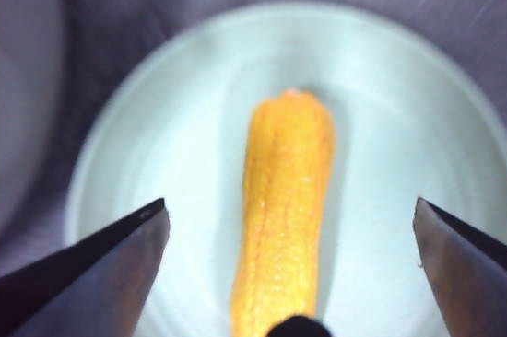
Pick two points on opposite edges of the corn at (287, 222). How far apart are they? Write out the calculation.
True size ≈ 3.3 cm
Endpoints: (242, 218), (320, 226)
Size in pixels = sqrt((320 - 242)^2 + (226 - 218)^2) = 78 px
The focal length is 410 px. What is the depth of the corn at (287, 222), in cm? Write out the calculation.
Depth = focal length * true size / size in pixels = 410 * 3.3 / 78 = 17.3 cm
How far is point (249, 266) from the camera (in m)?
0.173
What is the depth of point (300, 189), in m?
0.171
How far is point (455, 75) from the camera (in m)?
0.191
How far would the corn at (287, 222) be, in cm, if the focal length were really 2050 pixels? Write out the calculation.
Depth = focal length * true size / size in pixels = 2050 * 3.3 / 78 = 86.7 cm
